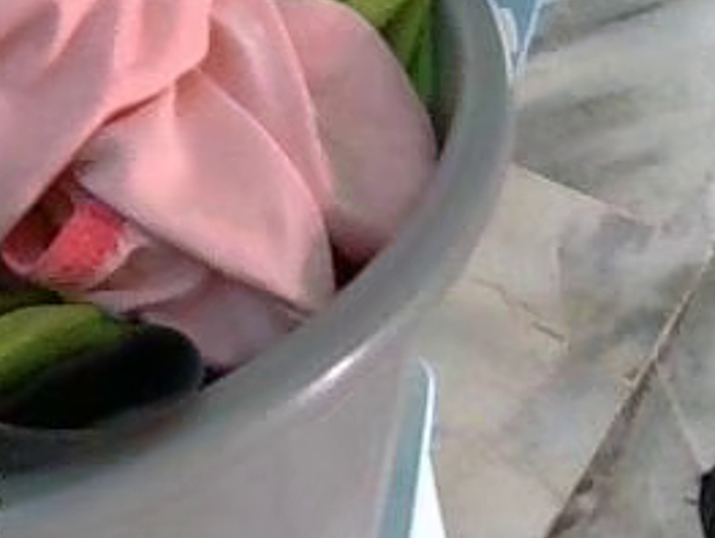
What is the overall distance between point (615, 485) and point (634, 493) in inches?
0.61

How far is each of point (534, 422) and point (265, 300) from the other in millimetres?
689

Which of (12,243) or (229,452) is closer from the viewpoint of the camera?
(229,452)

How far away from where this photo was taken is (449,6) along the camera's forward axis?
297 millimetres

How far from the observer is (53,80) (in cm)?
23.8

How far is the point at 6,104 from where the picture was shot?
0.781 ft

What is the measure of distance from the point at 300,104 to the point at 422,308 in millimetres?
58

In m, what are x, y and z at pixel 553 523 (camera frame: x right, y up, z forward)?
(0.152, -0.198, 0.837)

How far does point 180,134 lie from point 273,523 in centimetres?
9.2

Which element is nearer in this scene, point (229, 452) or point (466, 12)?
point (229, 452)

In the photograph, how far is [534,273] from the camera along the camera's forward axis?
39.63 inches

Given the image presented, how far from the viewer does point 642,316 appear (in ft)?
3.19

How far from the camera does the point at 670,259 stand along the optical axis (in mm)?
1018

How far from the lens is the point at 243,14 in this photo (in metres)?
0.26

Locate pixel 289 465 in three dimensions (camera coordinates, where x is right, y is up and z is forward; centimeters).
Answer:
(-1.5, -4.3, 23.1)

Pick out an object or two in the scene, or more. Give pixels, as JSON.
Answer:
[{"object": "grey laundry tub", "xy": [294, 504]}]

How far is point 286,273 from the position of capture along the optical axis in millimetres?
238

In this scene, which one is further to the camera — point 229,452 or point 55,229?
point 55,229
